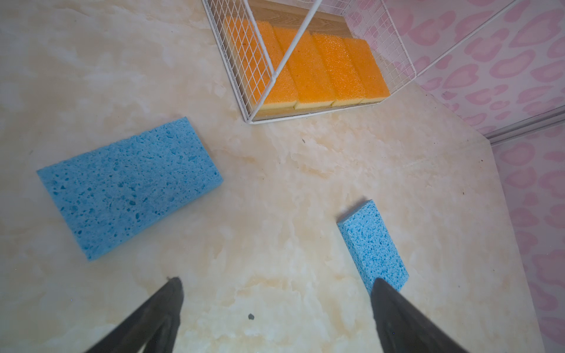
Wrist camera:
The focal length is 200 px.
Between pixel 154,104 and pixel 478,336, which is at greater depth?
1) pixel 478,336 2) pixel 154,104
1
What distance separates pixel 122,136 from the camera?
1) 0.194 metres 2) 0.409 metres
1
How much more distant than pixel 135,320 is pixel 350,76?
1) 0.264 metres 2) 0.172 metres
1
Tell me the distance between pixel 350,76 and pixel 473,220.
1) 0.243 metres 2) 0.434 metres
2
